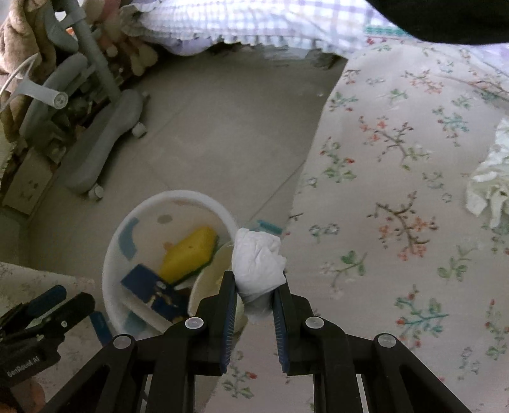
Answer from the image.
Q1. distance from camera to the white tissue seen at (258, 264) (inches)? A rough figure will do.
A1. 4 in

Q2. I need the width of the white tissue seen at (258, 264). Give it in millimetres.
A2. 25 mm

